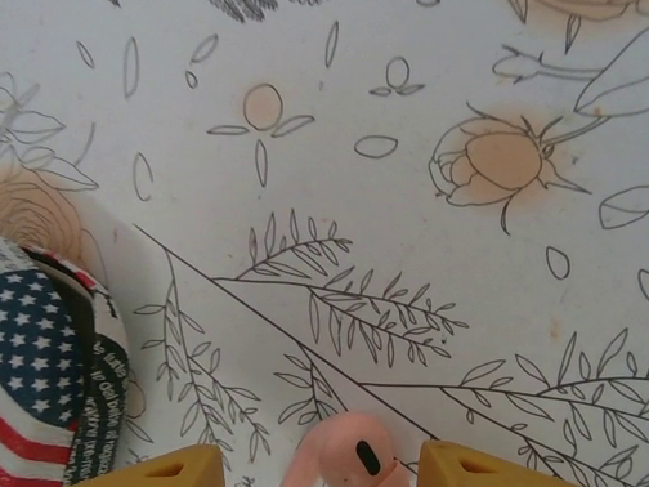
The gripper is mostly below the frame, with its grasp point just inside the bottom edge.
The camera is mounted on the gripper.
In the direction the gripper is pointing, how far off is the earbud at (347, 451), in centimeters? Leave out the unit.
0.7
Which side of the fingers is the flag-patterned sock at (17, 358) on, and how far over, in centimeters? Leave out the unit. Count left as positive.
+6.0
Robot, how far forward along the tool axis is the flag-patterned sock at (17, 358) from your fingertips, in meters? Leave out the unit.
0.014
